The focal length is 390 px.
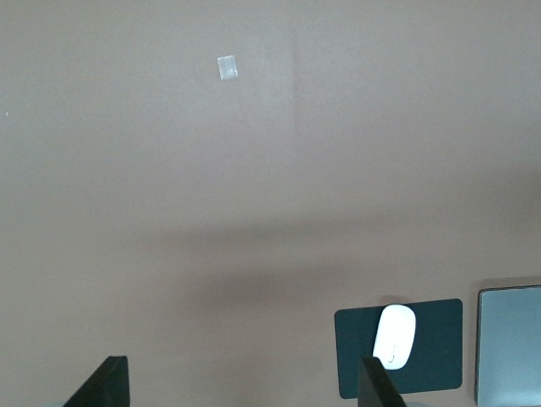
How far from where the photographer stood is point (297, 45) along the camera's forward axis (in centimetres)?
55.0

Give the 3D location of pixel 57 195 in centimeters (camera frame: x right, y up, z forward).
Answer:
(-32.1, 1.1, 58.3)

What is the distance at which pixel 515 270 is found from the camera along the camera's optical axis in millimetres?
609

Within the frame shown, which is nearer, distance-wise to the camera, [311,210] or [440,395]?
[311,210]

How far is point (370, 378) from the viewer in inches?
5.11

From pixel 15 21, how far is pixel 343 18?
0.452 meters

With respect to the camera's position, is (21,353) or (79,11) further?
(21,353)

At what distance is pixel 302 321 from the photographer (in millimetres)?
621

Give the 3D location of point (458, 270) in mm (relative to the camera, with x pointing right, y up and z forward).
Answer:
(295, -105, 608)

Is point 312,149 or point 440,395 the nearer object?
point 312,149

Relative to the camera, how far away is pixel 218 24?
54.4 cm

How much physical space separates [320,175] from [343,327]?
0.814 feet

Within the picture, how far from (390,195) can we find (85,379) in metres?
0.578

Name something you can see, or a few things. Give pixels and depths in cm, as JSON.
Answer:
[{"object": "white mouse", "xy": [395, 335], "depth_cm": 60.9}]

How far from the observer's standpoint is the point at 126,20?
1.779 ft

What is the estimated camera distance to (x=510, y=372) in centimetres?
63.3

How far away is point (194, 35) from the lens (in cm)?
54.6

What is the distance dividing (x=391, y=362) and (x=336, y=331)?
0.102m
